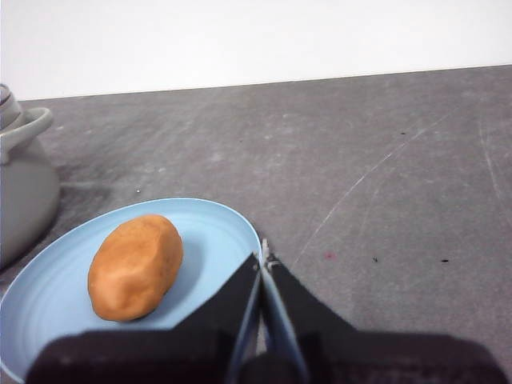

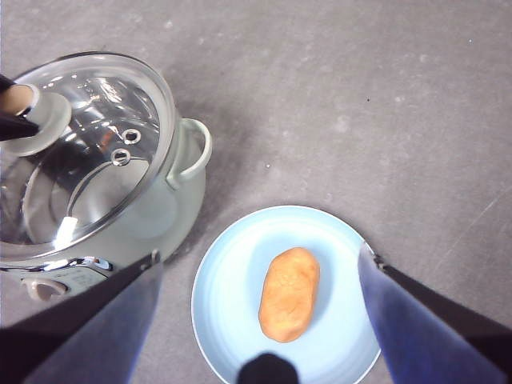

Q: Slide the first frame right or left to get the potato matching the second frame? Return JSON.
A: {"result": "right"}
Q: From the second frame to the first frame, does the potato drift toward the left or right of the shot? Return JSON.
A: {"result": "left"}
